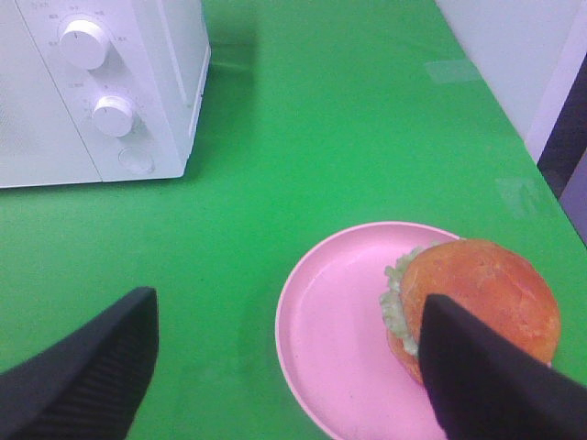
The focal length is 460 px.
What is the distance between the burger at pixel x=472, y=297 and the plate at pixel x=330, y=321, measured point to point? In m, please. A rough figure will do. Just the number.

0.14

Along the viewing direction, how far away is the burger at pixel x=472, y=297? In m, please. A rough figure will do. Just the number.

0.29

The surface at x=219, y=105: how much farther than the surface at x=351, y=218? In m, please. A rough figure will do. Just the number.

0.16

